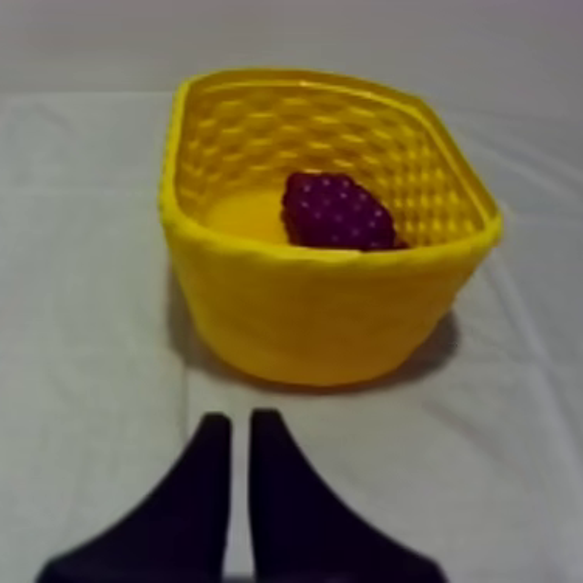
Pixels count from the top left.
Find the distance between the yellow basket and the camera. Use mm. 280mm
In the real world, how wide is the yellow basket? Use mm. 158mm
